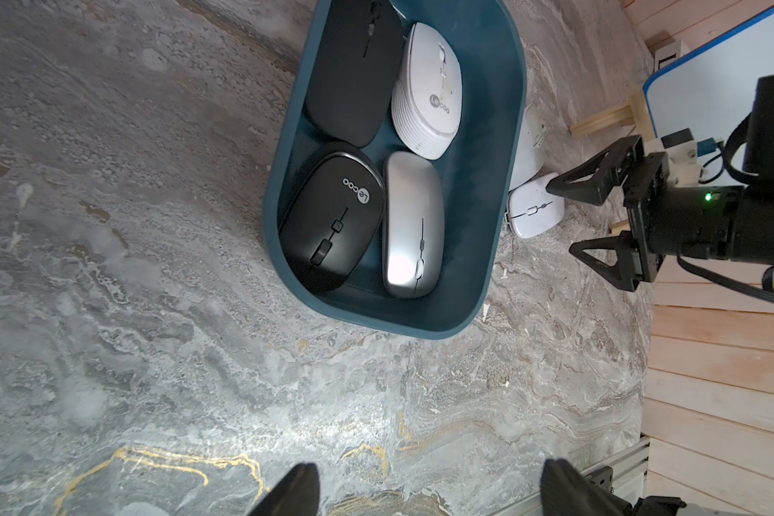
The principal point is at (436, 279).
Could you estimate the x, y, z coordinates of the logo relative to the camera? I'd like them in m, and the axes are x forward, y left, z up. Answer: (0.214, 0.044, 0.058)
